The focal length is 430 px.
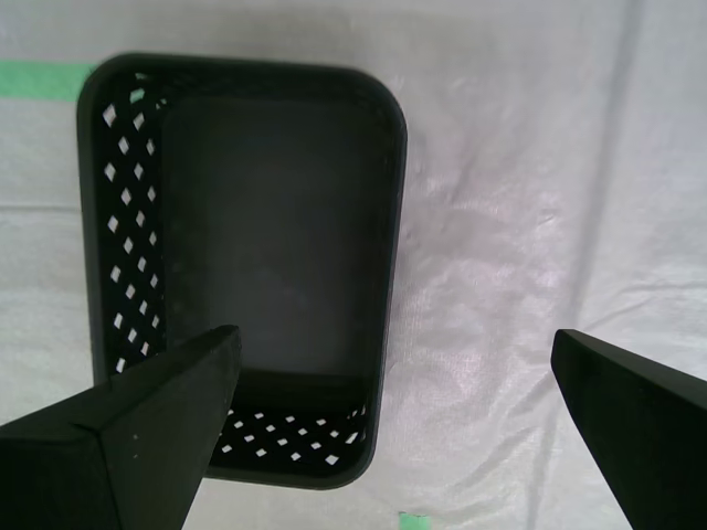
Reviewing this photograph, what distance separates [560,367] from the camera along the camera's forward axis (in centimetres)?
10.3

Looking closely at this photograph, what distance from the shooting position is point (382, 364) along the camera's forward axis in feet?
0.652

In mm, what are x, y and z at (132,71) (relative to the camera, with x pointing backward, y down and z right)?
(-179, -83, -96)

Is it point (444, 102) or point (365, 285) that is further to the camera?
point (365, 285)

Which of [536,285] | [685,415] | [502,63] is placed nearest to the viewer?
[685,415]

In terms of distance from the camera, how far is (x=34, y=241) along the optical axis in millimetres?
249

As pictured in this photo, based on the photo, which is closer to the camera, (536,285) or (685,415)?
(685,415)

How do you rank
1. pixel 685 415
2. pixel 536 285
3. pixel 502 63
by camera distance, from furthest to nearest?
pixel 536 285 > pixel 502 63 > pixel 685 415

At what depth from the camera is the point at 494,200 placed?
22.9 cm

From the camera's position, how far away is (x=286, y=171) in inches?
9.09

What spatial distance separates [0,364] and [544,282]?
0.339m

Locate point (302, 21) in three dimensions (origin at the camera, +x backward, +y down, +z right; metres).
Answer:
(-0.213, -0.123, -0.029)

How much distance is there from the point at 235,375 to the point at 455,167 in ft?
0.547

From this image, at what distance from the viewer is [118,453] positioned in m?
0.061

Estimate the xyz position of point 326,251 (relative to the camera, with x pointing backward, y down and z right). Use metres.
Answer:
(-0.240, -0.009, -0.019)

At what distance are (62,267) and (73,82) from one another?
10.5 centimetres

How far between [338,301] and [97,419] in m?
0.188

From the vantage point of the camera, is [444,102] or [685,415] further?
[444,102]

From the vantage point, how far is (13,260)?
0.253 m

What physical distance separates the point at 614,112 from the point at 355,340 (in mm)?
183

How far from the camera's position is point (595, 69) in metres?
0.211

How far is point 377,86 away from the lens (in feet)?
0.542

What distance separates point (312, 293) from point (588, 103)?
0.578 feet
